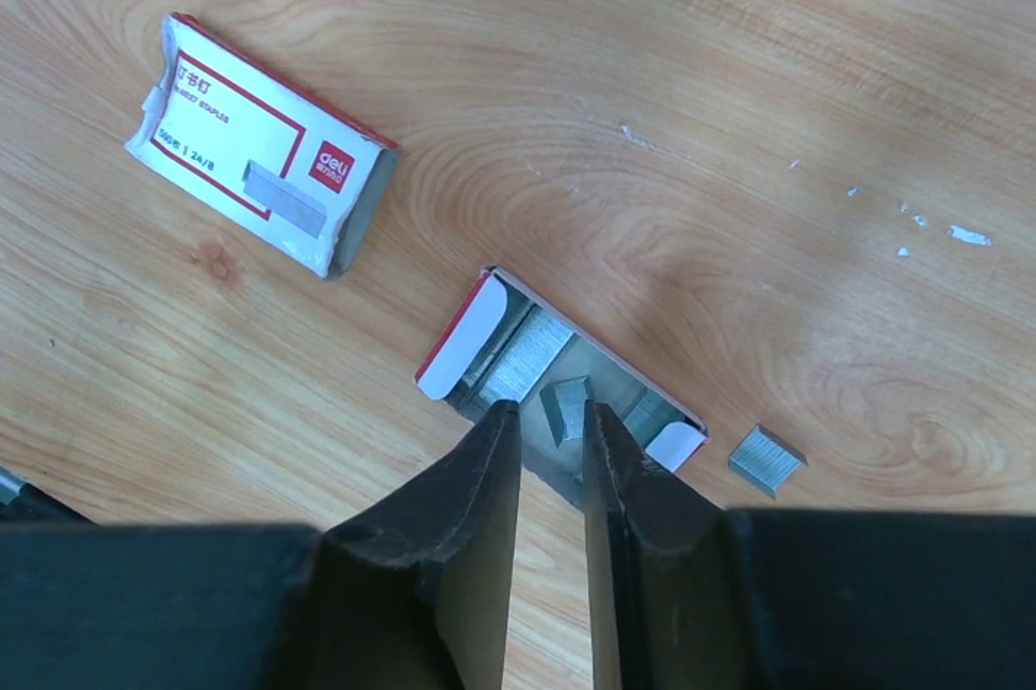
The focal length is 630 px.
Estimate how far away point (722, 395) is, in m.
0.160
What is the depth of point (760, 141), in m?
0.143
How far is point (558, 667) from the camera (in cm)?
19.3
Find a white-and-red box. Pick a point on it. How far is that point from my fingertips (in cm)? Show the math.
Where the fingertips would meet: at (525, 420), depth ~ 14.9 cm
White-and-red box: at (259, 148), depth ~ 15.9 cm
Forward = object depth - fingertip depth = 15.9 - 14.9 = 1.0 cm
Right of the fingertips ~ -6.9 cm
Down from the fingertips ~ -6.8 cm
Total distance = sqrt(forward**2 + right**2 + down**2) = sqrt(1.0**2 + (-6.9)**2 + (-6.8)**2) = 9.7 cm
